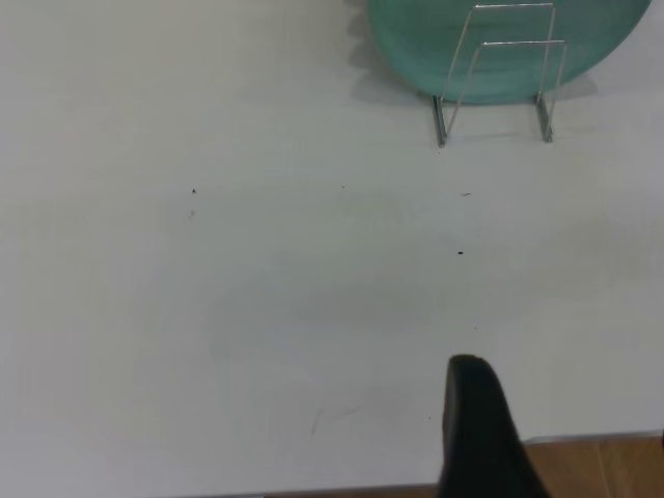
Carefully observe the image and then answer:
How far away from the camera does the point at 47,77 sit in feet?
1.860

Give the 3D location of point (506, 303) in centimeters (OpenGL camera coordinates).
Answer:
(11.9, -3.3, -45.2)

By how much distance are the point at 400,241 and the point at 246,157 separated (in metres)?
0.147

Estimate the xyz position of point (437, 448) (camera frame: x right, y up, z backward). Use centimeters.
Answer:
(6.3, -12.3, -41.0)

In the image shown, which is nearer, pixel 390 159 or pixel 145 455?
pixel 145 455

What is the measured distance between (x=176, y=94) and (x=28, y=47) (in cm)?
15.5

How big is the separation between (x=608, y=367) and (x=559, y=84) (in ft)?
0.744

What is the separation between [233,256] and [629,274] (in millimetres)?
288

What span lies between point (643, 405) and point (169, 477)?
1.015 ft

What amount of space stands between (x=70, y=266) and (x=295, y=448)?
22.1 cm

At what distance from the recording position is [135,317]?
461mm

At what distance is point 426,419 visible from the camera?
41.8 centimetres

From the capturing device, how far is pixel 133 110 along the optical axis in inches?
21.51

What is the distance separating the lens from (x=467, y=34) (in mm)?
464

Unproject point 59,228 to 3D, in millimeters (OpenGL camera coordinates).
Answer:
(-217, 22, -498)

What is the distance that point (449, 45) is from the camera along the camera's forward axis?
0.471 m

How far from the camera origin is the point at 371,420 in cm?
42.0

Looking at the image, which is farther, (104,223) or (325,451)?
(104,223)

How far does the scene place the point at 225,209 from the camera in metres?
0.499

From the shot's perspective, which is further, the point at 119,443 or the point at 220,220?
the point at 220,220

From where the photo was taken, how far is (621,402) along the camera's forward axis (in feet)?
1.371
